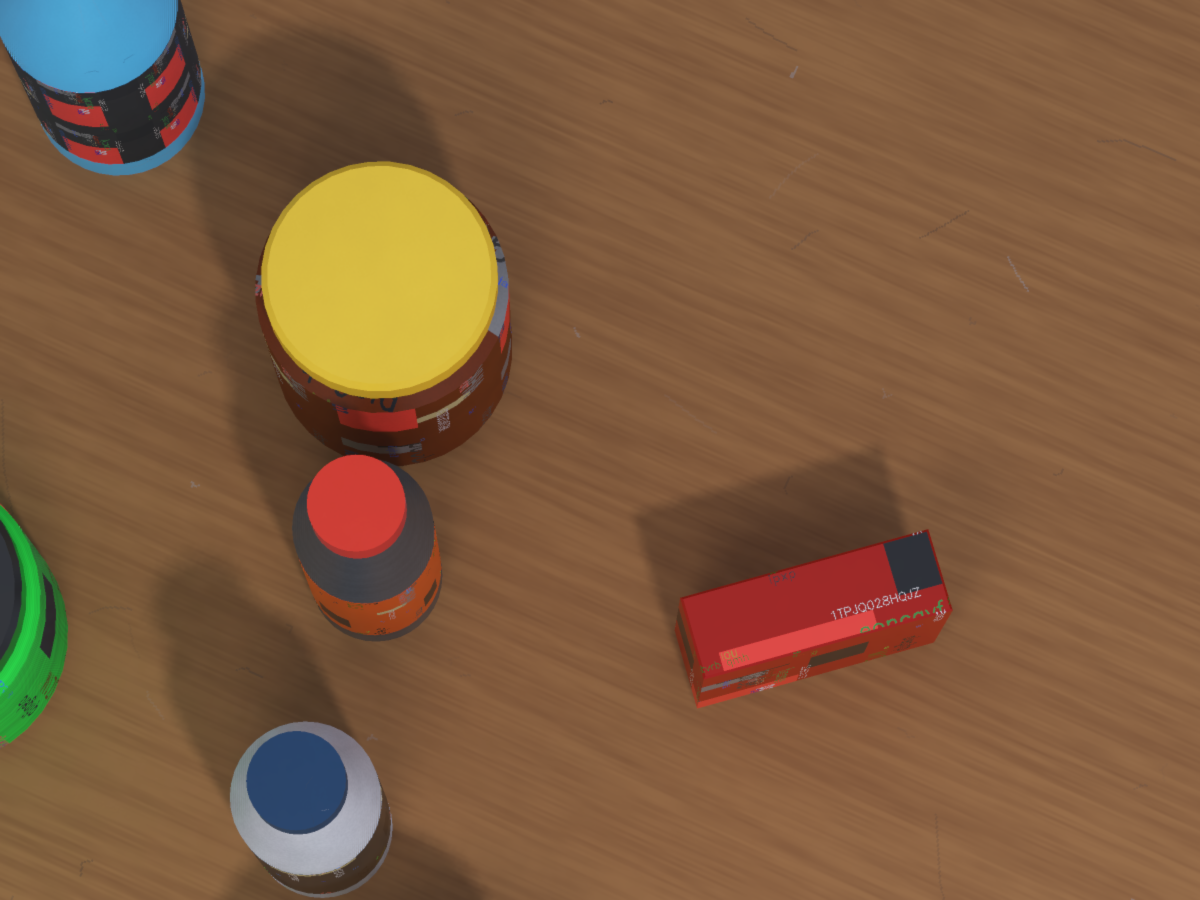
Depth to the spot at pixel (x=646, y=675), please.
1) 0.80m
2) 2.43m
3) 1.40m
3)
the depth at the box seen at (x=812, y=618)?
1) 1.33m
2) 0.51m
3) 0.82m
1)
From this vantage point, how far off is the jar seen at (x=386, y=312)?
1) 1.30m
2) 2.69m
1)
Tell me the distance from the viewpoint to the spot at pixel (x=158, y=6).
1) 1.31m
2) 0.72m
1)
